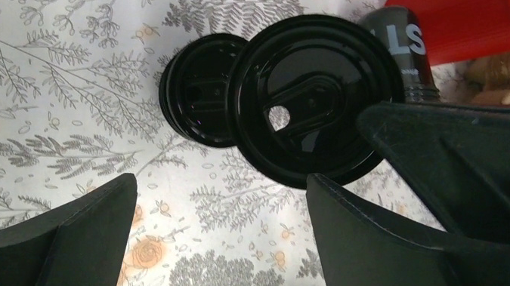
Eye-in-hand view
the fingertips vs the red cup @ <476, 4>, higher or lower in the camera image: Lower
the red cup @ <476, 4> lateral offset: Right: 23.5 cm
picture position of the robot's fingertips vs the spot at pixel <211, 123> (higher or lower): Lower
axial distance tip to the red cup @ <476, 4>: 20.7 cm
